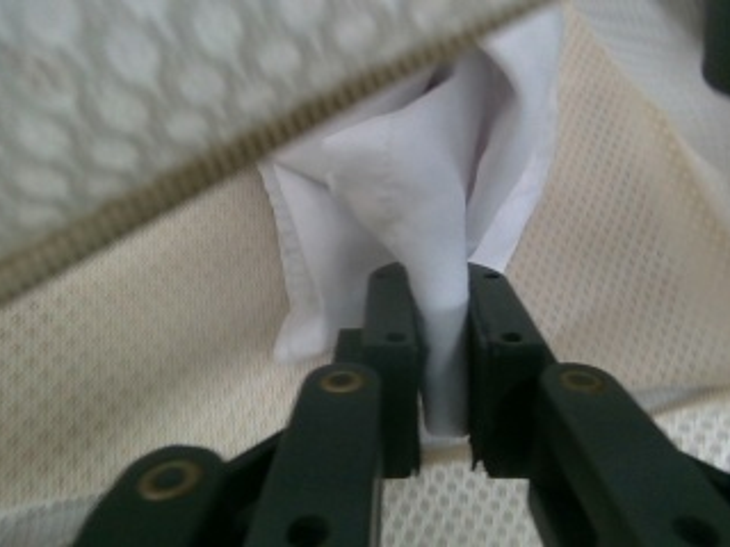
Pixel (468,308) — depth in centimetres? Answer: 9 cm.
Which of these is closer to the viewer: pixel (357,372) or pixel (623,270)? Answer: Pixel (357,372).
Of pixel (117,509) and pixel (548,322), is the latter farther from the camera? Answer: Yes.
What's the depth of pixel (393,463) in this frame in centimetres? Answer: 8 cm.
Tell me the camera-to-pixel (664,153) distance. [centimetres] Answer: 17 cm.
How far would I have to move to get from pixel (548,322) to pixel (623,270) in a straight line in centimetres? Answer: 3 cm.
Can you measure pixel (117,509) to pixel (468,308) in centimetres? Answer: 6 cm.
